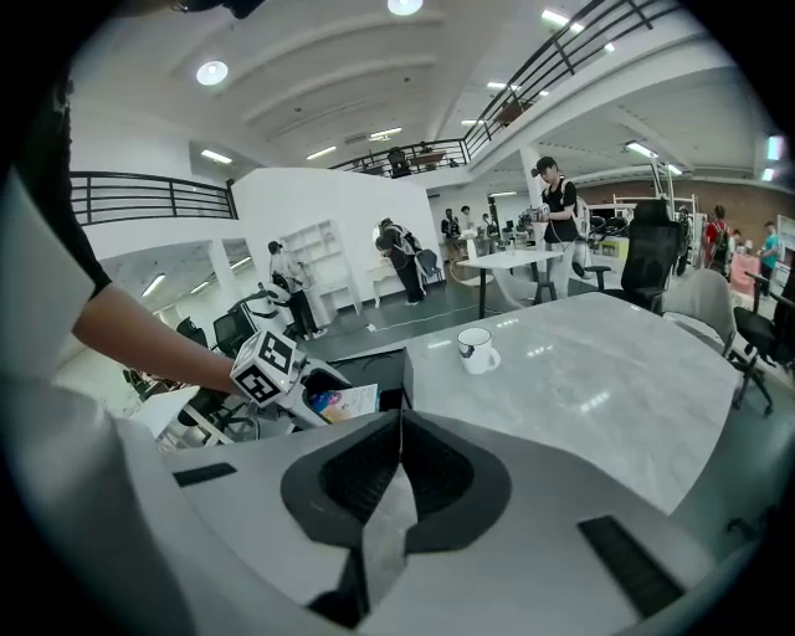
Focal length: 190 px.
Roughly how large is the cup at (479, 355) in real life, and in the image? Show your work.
Real size ~ 10.8 cm
Opposite edges: (471, 328), (485, 371)
Size in pixels = sqrt((485 - 471)**2 + (371 - 328)**2) = 45 px
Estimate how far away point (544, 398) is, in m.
0.310
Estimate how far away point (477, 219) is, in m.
5.086
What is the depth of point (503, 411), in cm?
32.1
